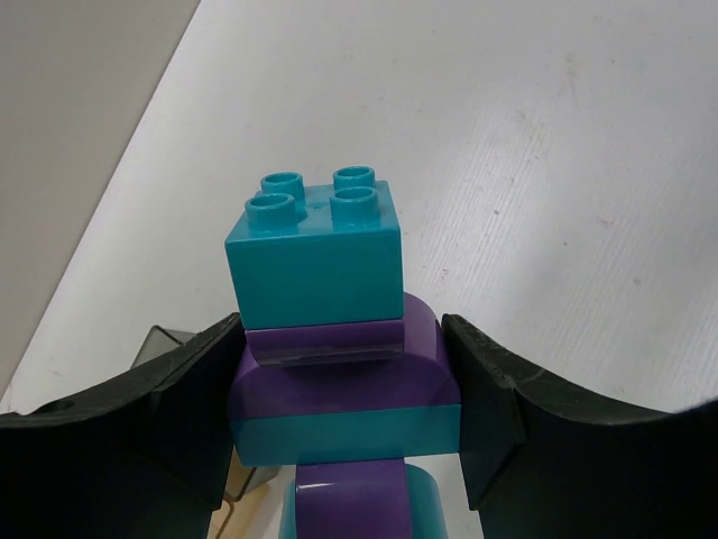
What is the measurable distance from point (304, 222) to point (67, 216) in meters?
0.548

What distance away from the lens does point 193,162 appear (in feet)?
1.675

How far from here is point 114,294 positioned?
51.2 cm

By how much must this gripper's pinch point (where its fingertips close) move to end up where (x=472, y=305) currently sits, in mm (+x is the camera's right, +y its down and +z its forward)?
(102, 10, 232)

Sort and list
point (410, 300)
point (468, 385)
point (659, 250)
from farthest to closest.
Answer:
point (659, 250) > point (410, 300) > point (468, 385)

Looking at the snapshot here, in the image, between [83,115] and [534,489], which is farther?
[83,115]

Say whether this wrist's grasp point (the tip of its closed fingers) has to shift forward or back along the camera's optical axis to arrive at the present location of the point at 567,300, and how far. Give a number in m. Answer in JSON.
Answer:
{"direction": "forward", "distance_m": 0.209}

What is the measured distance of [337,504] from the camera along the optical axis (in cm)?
11.5

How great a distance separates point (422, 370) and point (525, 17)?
43.1cm

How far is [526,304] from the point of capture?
36.7cm

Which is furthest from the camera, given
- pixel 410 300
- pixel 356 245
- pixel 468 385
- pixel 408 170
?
pixel 408 170

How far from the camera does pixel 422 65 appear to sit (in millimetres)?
440

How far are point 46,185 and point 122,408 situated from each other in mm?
534

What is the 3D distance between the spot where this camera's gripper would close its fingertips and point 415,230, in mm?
273

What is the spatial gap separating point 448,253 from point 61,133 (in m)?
0.439

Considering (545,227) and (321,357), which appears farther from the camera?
(545,227)

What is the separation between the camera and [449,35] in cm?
43.6

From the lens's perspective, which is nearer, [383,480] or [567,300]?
[383,480]

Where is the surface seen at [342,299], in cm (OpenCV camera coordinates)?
(-0.4, 0.5, 9.5)

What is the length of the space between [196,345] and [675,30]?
0.462 meters

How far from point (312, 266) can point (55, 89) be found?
1.701 feet

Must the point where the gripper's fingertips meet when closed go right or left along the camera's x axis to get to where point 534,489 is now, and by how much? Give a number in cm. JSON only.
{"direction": "right", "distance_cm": 3.3}

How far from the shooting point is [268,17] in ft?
1.692

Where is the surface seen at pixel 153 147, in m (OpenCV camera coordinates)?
(-0.257, -0.157, 0.535)

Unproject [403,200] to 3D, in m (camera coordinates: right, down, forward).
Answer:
(0.039, -0.072, 0.419)

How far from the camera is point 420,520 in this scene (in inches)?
5.02

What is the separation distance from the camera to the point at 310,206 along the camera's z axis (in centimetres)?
10.7
